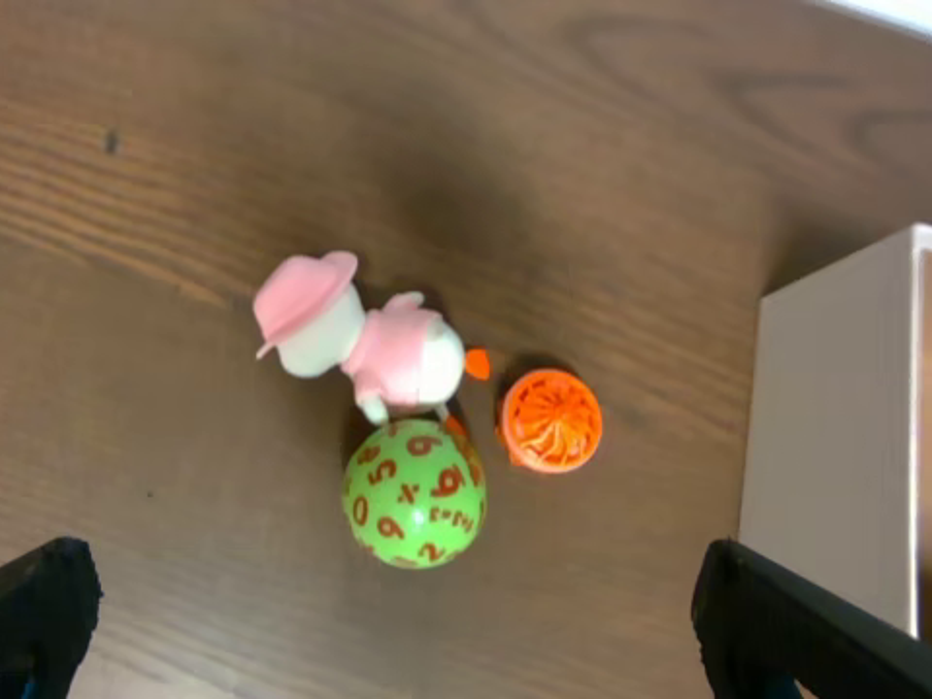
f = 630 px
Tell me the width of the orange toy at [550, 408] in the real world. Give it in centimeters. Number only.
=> 5.2
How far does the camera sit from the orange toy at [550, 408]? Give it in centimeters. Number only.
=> 32.0
